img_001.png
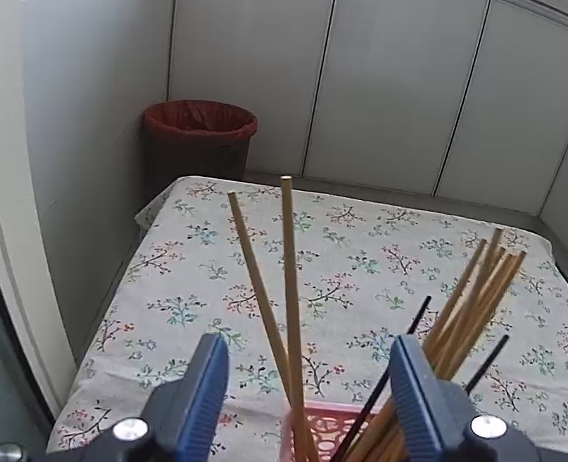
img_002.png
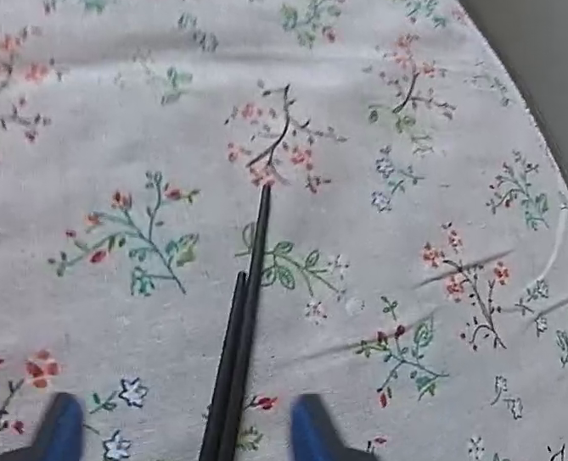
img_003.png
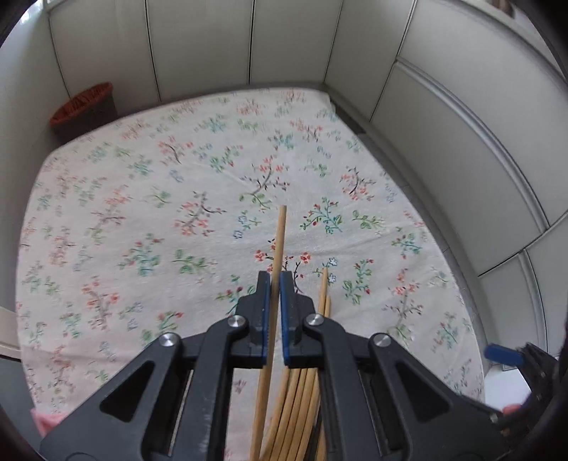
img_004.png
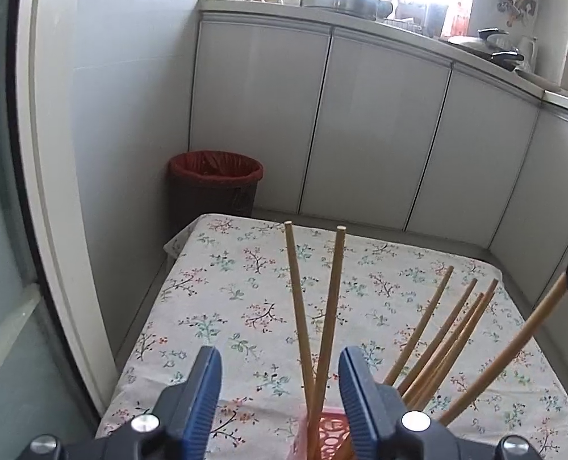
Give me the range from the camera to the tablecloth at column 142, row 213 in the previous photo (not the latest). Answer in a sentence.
Relative to the camera, the tablecloth at column 142, row 213 in the previous photo (not the latest) sits at a depth of 23.4 centimeters.
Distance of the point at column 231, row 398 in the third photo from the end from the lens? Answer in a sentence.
The point at column 231, row 398 in the third photo from the end appears at a camera distance of 16.1 centimeters.
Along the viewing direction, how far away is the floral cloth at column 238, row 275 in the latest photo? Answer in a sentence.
The scene depth at the floral cloth at column 238, row 275 in the latest photo is 48.7 centimeters.
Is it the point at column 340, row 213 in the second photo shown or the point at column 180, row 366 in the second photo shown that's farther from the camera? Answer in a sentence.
Of the point at column 340, row 213 in the second photo shown and the point at column 180, row 366 in the second photo shown, the more distant from the viewpoint is the point at column 340, row 213 in the second photo shown.
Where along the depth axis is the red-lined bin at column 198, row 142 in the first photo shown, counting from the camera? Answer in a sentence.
The distance between the lens and the red-lined bin at column 198, row 142 in the first photo shown is 85.2 centimeters.
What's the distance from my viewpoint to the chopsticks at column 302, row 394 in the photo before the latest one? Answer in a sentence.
The distance from the camera to the chopsticks at column 302, row 394 in the photo before the latest one is 15.8 centimeters.
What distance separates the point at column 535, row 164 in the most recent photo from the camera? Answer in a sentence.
From the lens, the point at column 535, row 164 in the most recent photo is about 100.6 centimeters away.
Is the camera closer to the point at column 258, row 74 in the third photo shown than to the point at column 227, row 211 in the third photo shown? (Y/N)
N
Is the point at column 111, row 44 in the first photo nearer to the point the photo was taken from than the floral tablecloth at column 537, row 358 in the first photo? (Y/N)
N
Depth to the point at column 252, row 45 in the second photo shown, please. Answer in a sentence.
Looking through the camera, the point at column 252, row 45 in the second photo shown is about 22.9 centimeters away.
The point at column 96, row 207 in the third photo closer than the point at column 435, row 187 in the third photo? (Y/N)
Y
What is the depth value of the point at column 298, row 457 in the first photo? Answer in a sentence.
The distance from the camera to the point at column 298, row 457 in the first photo is 23.3 centimeters.
